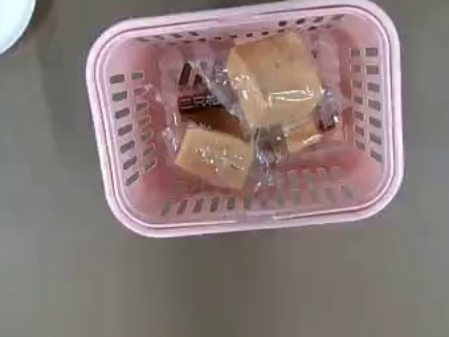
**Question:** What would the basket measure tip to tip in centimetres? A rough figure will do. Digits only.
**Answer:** 28

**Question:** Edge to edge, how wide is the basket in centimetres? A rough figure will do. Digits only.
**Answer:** 20

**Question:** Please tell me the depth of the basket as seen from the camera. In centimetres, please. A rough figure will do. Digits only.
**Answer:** 51

